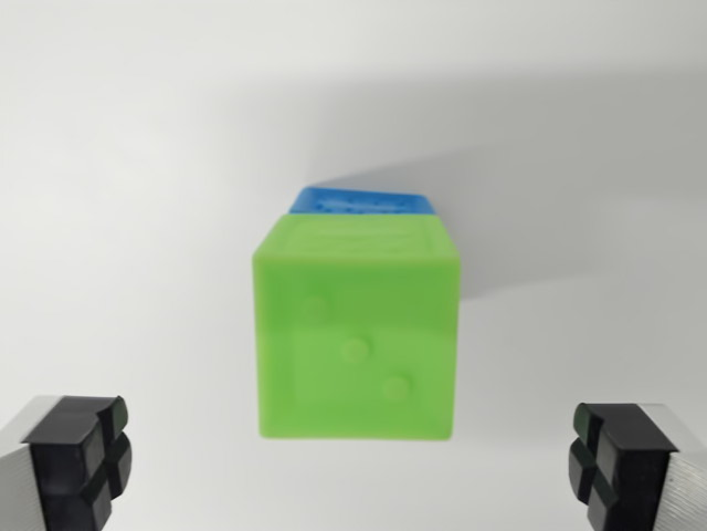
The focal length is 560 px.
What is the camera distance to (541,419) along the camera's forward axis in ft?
0.892

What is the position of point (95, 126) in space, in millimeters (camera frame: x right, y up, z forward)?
(-111, 58, 234)

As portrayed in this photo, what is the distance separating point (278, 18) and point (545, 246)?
146mm

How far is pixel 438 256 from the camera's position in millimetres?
146

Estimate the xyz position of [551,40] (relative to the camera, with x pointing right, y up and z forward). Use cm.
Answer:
(7.5, 8.9, 22.2)

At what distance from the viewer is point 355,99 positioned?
0.229m

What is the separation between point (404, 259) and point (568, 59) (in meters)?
0.133

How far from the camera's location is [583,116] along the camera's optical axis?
0.756ft

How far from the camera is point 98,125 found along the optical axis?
0.234m

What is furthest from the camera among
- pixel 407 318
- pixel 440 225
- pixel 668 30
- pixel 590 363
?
pixel 590 363

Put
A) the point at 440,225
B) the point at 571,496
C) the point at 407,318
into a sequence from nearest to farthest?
the point at 407,318 → the point at 440,225 → the point at 571,496

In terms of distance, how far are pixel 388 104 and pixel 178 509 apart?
22.6cm

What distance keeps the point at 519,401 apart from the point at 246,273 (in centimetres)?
14.2

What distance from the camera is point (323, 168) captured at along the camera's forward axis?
23.8 centimetres

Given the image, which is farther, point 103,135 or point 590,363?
point 590,363

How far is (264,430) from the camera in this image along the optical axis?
0.511 feet

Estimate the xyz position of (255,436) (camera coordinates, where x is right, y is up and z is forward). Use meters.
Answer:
(-0.052, -0.083, 0.277)

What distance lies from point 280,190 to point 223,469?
5.70 inches

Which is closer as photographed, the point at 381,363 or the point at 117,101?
the point at 381,363

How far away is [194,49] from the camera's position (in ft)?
0.736

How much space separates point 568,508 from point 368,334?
201 mm

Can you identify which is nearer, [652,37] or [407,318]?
[407,318]

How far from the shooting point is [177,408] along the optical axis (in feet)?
0.895
